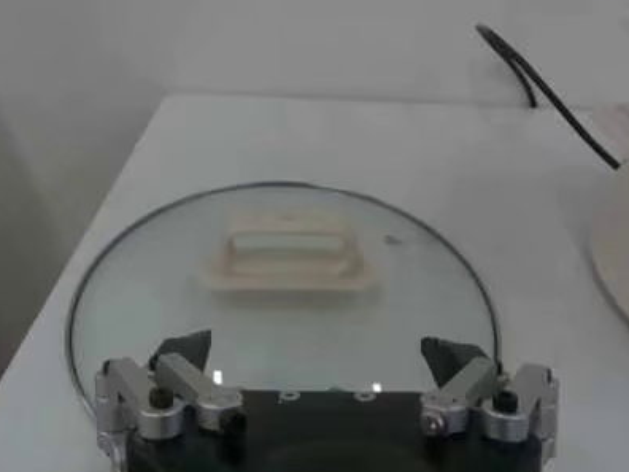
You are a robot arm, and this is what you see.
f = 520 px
Between the lid at pixel (281,266) and the spot at pixel (526,16), what's the distance? Answer in meters. No need to be exact. Answer in a sentence.
The spot at pixel (526,16) lies at a distance from the lid at pixel (281,266) of about 0.44m.
The lid at pixel (281,266) vs the spot at pixel (598,299), which is nearer the lens? Answer in a sentence.
Of the spot at pixel (598,299) and the lid at pixel (281,266), the one nearer the lens is the lid at pixel (281,266).
depth of the spot at pixel (586,162)
Answer in meters. No need to be exact. Answer in a sentence.
Relative to the camera, the spot at pixel (586,162) sits at a depth of 0.55m.
Which lies at a shorter distance from the camera: the spot at pixel (254,336) or the spot at pixel (313,37)? Answer in a sentence.
Checking the spot at pixel (254,336) against the spot at pixel (313,37), the one with less depth is the spot at pixel (254,336).
Where along the depth axis is the spot at pixel (123,218), counting from the camera? Answer in meters. No need to be exact. Answer in a sentence.
In this image, the depth of the spot at pixel (123,218) is roughly 0.41m.
